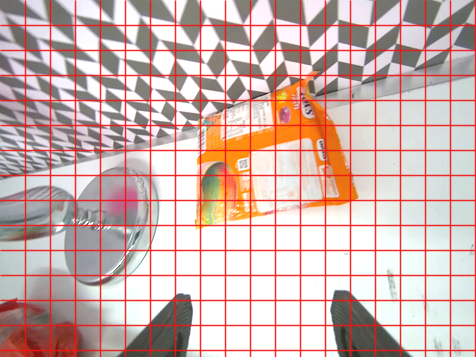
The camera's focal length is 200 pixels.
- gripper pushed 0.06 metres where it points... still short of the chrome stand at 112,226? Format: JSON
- {"answer": true}
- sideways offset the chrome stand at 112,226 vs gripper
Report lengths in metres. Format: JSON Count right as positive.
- {"right_m": -0.176}
